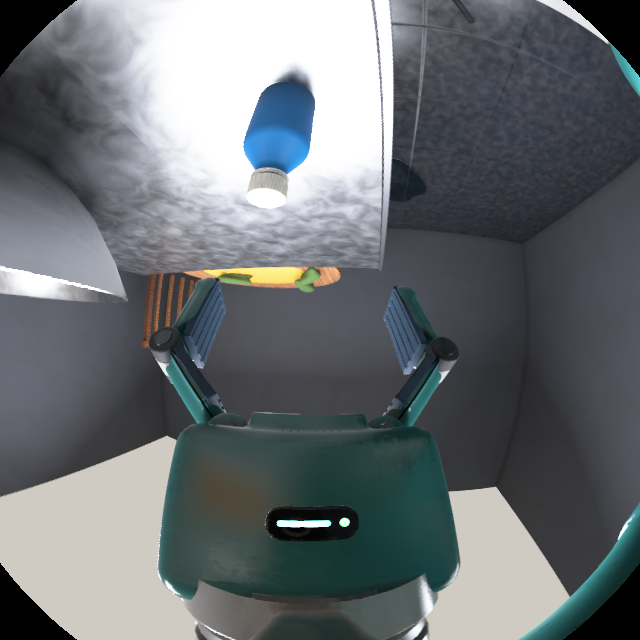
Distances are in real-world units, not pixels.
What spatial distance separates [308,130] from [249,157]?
0.056 metres

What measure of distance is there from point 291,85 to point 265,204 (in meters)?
0.127

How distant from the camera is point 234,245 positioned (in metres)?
0.666

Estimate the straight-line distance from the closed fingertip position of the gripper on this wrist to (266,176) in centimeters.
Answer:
10.2

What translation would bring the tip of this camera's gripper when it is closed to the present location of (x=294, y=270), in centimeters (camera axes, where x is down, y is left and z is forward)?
(-23.6, 12.0, 105.9)

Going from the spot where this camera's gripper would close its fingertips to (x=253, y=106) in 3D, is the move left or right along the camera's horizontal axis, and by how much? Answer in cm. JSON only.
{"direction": "left", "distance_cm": 6.3}

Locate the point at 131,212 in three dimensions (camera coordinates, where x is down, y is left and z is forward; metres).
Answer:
(-0.244, 0.427, 0.394)

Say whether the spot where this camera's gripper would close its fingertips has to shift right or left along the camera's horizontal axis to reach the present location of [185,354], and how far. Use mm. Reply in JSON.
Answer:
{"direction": "left", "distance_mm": 44}

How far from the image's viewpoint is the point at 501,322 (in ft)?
6.001

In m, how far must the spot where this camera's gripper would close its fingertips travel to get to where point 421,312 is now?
0.063

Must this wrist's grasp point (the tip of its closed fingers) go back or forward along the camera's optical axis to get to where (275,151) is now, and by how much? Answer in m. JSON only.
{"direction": "forward", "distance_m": 0.020}

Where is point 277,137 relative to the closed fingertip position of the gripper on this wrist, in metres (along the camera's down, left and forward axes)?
(-0.129, 0.025, 0.014)

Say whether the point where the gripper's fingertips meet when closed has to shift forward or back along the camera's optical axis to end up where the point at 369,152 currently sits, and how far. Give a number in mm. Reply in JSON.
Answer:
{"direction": "forward", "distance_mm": 121}

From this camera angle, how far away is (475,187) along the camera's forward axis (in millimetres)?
1203

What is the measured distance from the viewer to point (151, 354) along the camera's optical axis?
7.992 ft

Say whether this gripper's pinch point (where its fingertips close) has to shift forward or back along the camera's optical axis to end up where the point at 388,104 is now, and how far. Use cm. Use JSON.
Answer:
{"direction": "forward", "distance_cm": 2.9}

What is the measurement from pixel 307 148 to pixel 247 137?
0.052 m

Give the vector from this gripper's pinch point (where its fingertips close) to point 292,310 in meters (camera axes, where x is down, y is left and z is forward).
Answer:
(-0.077, 0.251, 2.134)

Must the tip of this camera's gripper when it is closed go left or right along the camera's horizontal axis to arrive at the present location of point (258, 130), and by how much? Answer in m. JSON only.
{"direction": "left", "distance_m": 0.041}

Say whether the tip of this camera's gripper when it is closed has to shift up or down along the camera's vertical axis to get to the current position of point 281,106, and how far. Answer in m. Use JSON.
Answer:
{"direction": "up", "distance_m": 0.166}
